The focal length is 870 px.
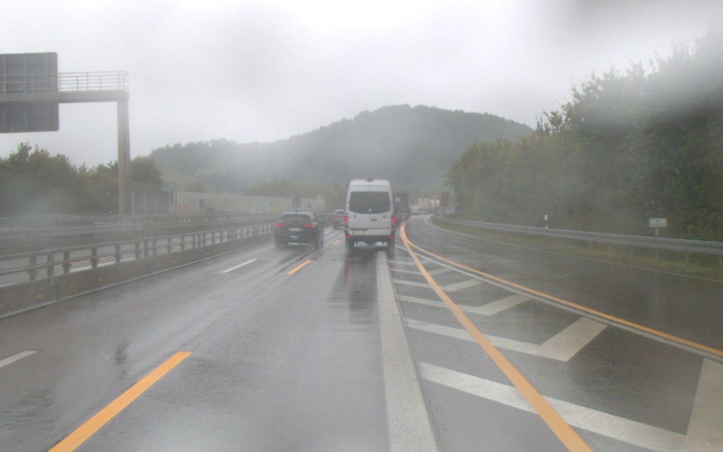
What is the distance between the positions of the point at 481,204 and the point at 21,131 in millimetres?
40352

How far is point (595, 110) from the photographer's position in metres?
38.8

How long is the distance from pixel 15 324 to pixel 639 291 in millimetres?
19318

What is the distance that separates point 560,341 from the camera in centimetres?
1029

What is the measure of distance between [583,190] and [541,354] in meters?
35.0

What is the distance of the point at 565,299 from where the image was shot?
1545cm

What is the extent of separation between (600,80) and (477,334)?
105ft

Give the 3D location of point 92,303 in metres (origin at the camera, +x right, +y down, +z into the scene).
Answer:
(-4.40, 1.21, 14.47)

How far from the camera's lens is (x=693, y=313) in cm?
2533

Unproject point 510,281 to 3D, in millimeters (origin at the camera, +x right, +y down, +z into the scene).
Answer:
(3314, 1169, 19295)

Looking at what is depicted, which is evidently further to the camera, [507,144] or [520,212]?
[507,144]

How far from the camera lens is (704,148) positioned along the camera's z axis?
29.7 meters

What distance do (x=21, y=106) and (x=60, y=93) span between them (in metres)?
2.49

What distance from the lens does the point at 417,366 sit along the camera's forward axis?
864 centimetres

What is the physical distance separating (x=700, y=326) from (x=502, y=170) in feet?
149

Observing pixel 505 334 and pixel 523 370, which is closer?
pixel 523 370

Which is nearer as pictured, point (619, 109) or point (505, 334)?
point (505, 334)

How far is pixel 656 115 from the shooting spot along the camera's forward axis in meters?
31.0

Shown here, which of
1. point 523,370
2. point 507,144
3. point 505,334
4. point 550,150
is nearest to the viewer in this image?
point 523,370

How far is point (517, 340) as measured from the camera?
34.4 ft

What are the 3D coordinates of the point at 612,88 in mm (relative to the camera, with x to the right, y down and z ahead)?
(11337, -5888, 38975)

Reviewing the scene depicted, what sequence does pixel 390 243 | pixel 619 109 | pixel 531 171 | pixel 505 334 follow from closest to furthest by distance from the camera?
pixel 505 334
pixel 390 243
pixel 619 109
pixel 531 171

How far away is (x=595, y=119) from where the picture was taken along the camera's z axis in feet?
127
